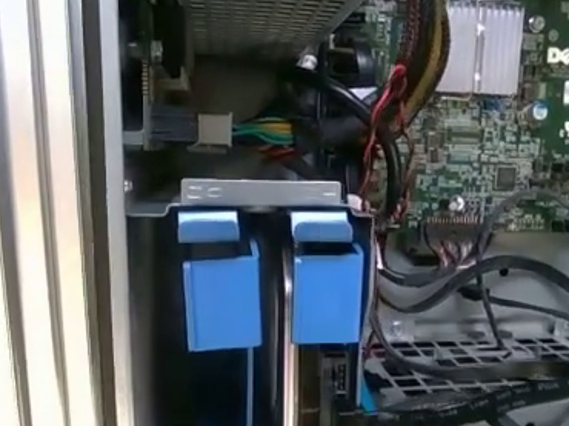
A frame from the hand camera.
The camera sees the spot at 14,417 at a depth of 32 cm.
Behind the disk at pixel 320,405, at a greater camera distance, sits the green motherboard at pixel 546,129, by 14 cm.
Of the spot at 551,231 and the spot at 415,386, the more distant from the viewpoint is the spot at 551,231.
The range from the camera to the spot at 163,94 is 19 cm.
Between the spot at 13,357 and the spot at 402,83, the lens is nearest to the spot at 402,83.
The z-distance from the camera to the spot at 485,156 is 32 cm.
